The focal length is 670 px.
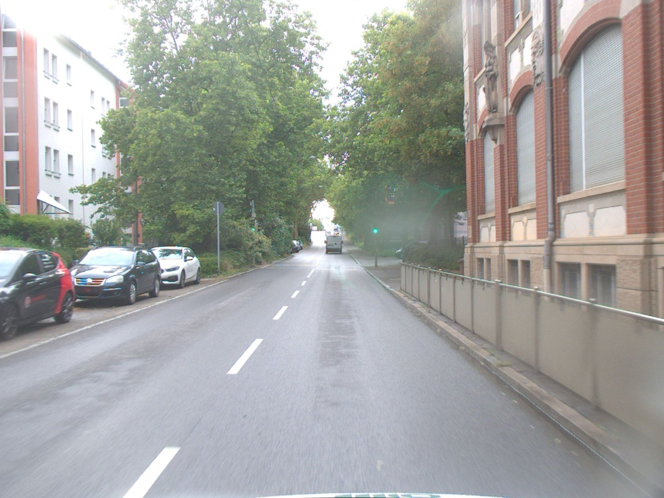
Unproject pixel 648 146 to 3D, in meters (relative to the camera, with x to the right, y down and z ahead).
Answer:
(4.54, -1.40, 9.47)

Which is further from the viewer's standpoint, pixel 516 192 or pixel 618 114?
pixel 516 192

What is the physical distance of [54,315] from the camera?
13.0 meters

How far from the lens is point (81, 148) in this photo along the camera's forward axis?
1730 inches

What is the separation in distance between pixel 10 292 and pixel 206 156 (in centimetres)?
2388

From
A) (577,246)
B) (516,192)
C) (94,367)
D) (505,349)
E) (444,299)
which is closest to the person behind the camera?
(94,367)

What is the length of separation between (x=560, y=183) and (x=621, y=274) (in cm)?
387

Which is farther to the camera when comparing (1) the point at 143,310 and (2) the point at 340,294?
(2) the point at 340,294

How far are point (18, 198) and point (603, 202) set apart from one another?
3446 cm

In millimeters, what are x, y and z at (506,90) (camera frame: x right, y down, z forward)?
(4639, -4013, 17657)

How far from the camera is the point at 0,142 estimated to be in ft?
116

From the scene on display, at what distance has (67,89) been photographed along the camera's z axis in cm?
4169

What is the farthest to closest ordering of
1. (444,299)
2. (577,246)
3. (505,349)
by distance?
(444,299)
(577,246)
(505,349)

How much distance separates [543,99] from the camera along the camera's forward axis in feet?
46.3

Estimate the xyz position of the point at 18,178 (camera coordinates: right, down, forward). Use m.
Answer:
(-17.27, -3.69, 37.42)

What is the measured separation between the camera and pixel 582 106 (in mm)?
12970

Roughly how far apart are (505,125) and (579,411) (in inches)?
510

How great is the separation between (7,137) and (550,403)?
35.7 m

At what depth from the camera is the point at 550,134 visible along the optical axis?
1374cm

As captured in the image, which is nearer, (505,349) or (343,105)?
(505,349)

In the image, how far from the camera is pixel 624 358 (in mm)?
5360

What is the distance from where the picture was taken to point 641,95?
31.7ft

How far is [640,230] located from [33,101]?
3308cm
